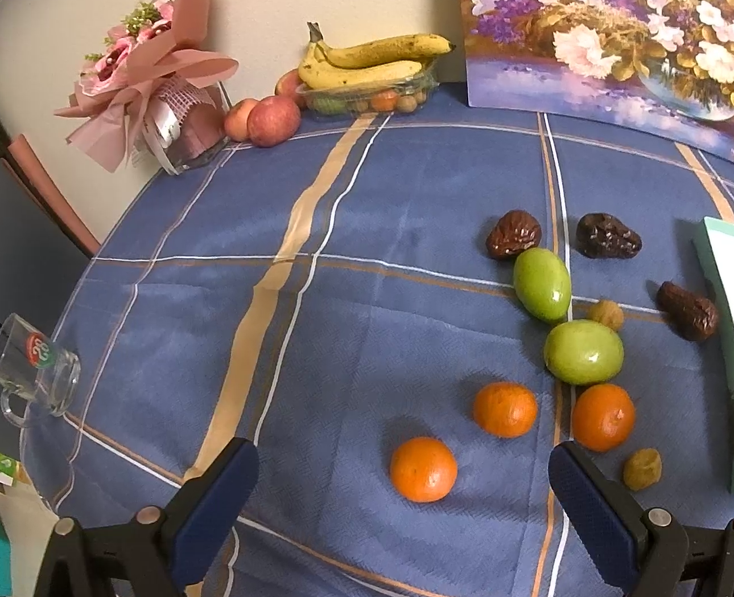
In camera coordinates, pixel column 205, row 543 has a depth of 63 mm.
Pixel column 356, row 224 is farther from the camera than pixel column 656, row 432 by 151 mm.
In camera coordinates, pixel column 359, row 191 has a depth of 325 mm.
From the lens, pixel column 252, row 460 is about 96 mm away.
Going straight from pixel column 359, row 191 to pixel column 205, row 543 covers 309 mm.
Pixel column 553, row 379 lies at roughly 187 mm from the camera.
Pixel column 662, row 470 lies at roughly 133 mm from the camera.
Pixel column 656, row 432 and pixel column 553, row 379 sit about 80 mm from each other.
